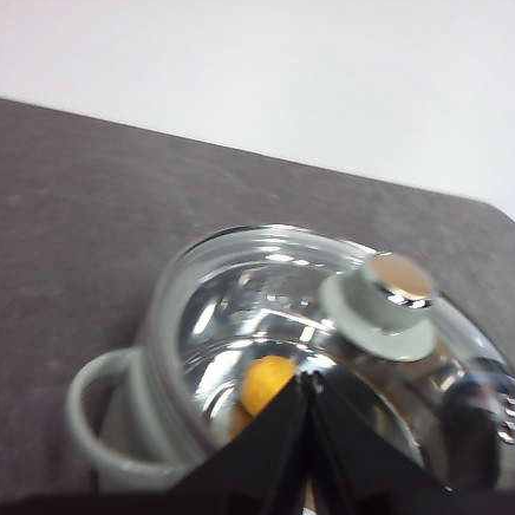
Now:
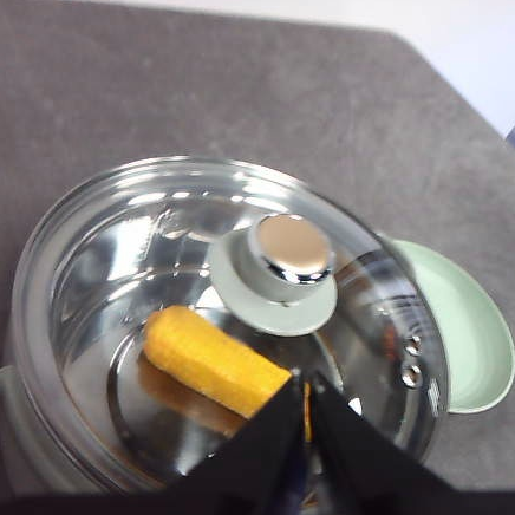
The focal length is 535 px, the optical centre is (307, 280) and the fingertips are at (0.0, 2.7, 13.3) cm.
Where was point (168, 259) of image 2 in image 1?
[275, 329]
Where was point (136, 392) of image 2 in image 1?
[223, 436]
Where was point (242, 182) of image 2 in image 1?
[351, 261]
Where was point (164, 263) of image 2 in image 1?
[272, 332]
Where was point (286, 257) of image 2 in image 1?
[395, 283]
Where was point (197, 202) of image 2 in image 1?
[310, 272]
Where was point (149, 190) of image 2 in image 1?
[273, 252]
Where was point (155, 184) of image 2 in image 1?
[278, 249]
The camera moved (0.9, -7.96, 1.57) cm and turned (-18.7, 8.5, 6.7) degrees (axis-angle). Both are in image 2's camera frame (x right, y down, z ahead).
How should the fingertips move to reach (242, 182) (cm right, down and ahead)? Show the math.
In image 1: (351, 261)
Lens distortion: small
With the camera's turn undone = (351, 261) rotated by (18.7, -8.5, -6.7) degrees = (258, 77)
Parallax in y = 77 - 182 = -105 px
Pixels from centre = 77 - 280 = -203 px
Depth = (focal length · move down - pixels from centre · move ahead) / parallax = (535 · (-7.96) - (-203) · 1.57) / (-105) = (-4258.6 - (-318.71)) / (-105) = -3939.89 / (-105) = 37.5 cm
Right of the camera = (x - centre x) · depth / focal length = (242 - 307) · 37.5 / 535 = -4.6 cm
Down from the camera = (y - centre y) · depth / focal length = (182 - 280) · 37.5 / 535 = -6.9 cm
From the fingertips = (right, down, depth) - fingertips = (-4.6, -6.9, 37.5) - (0.0, 2.7, 13.3) = (-4.6, -9.6, 24.2) cm
Would the fingertips close on that exact spot? no
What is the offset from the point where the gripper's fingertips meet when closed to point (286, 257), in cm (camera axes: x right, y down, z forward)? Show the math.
In image 1: (395, 283)
Lens distortion: small
With the camera's turn undone = (395, 283) rotated by (18.7, -8.5, -6.7) degrees = (306, 97)
Parallax in y = 97 - 257 = -160 px
Pixels from centre = 97 - 280 = -183 px
Depth = (focal length · move down - pixels from centre · move ahead) / parallax = (535 · (-7.96) - (-183) · 1.57) / (-160) = (-4258.6 - (-287.31)) / (-160) = -3971.29 / (-160) = 24.8 cm
Right of the camera = (x - centre x) · depth / focal length = (286 - 307) · 24.8 / 535 = -1.0 cm
Down from the camera = (y - centre y) · depth / focal length = (257 - 280) · 24.8 / 535 = -1.1 cm
From the fingertips = (right, down, depth) - fingertips = (-1.0, -1.1, 24.8) - (0.0, 2.7, 13.3) = (-1.0, -3.8, 11.5) cm
Would the fingertips close on that exact spot? no
